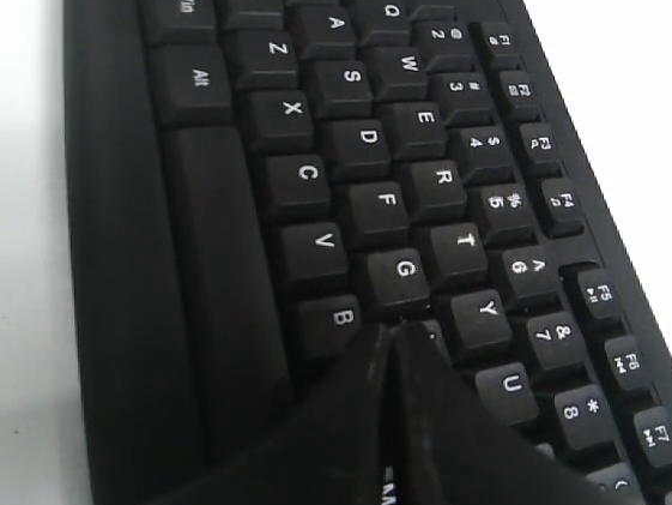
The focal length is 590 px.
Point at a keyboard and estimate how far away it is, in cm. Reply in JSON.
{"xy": [315, 152], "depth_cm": 15.2}
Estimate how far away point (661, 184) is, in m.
0.223
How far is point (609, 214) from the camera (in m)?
0.177
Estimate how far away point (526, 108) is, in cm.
17.9
